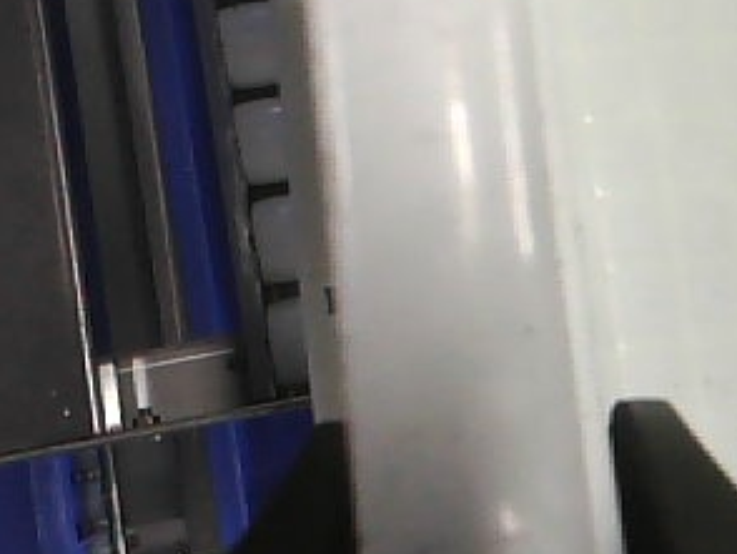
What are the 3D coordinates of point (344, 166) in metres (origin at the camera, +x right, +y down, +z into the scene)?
(-0.002, -0.008, 0.086)

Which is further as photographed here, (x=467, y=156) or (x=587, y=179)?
(x=587, y=179)

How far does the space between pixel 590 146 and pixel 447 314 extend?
9.64 inches

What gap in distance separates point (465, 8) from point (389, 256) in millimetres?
18

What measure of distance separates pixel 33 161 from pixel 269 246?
0.075 metres

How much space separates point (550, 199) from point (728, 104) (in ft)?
0.735

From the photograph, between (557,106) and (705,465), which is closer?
(705,465)

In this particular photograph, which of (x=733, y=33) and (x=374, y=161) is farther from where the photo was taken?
(x=733, y=33)

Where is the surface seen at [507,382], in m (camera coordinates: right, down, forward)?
(0.009, 0.007, 0.084)

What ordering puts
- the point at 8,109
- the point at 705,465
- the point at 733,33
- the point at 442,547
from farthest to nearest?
1. the point at 8,109
2. the point at 733,33
3. the point at 705,465
4. the point at 442,547

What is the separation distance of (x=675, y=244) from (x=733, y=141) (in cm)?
2.9

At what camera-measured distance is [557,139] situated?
8.6 centimetres

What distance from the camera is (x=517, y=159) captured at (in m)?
0.085

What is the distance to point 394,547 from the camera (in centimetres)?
8.5

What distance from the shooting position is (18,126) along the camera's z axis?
389 millimetres

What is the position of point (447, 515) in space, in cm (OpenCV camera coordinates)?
(0.5, 1.6, 8.5)

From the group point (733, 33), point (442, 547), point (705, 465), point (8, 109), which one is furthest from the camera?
point (8, 109)

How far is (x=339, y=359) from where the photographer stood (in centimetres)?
8.6

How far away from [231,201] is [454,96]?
0.320 m

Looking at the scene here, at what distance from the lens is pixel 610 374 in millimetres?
323

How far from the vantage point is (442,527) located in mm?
84

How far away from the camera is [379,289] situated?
8.5 cm

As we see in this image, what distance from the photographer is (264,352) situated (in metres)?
0.402
